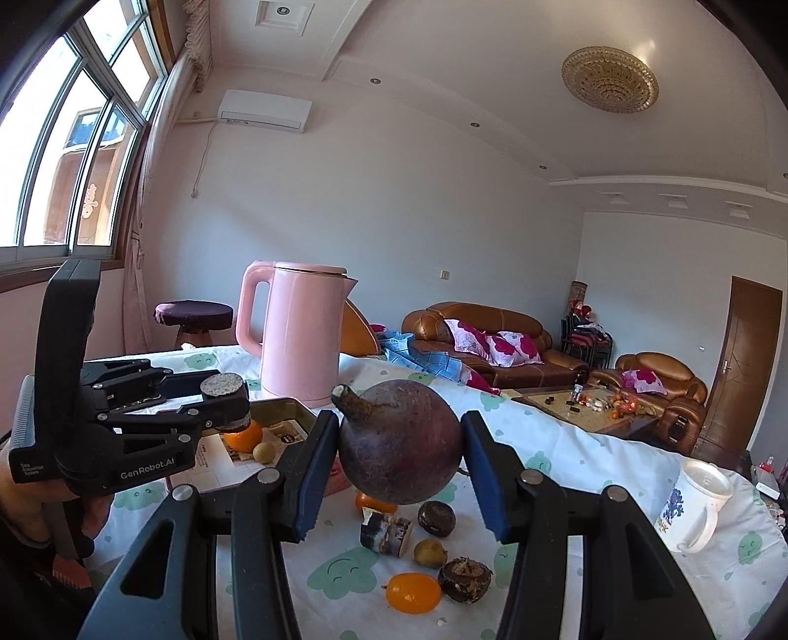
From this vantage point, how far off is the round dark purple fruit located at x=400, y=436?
I'd estimate 9.3 centimetres.

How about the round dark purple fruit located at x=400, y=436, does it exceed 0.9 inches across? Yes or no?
yes

